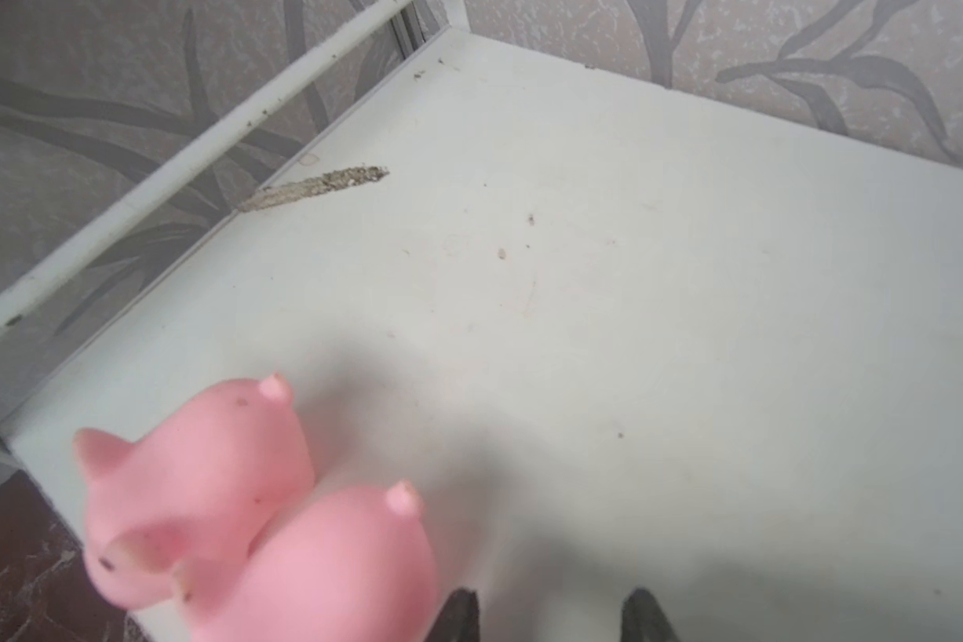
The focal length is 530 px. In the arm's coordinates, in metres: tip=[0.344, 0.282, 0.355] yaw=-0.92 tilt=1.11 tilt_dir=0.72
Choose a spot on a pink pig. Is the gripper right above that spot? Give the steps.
Pink pig: at (188, 491)
Going straight down, the gripper lands at: (544, 621)
Offset right in the picture: about -0.065 m
Offset up in the picture: about 0.019 m
Picture right, in the arm's axes = (cos(yaw), sin(yaw)) = (cos(-0.92), sin(-0.92)) = (0.606, -0.796)
Picture up, in the arm's axes = (-sin(yaw), cos(yaw)) = (0.796, 0.606)
Move = offset right * picture right + offset up * picture up = -0.065 * (0.606, -0.796) + 0.019 * (0.796, 0.606) = (-0.024, 0.063) m
Target = tip + move = (0.344, 0.282) + (-0.024, 0.063) = (0.320, 0.345) m
Length of the move = sqrt((-0.024)^2 + 0.063^2) = 0.067 m
Lined up (within 0.02 m)? 0.067 >= 0.02, so no
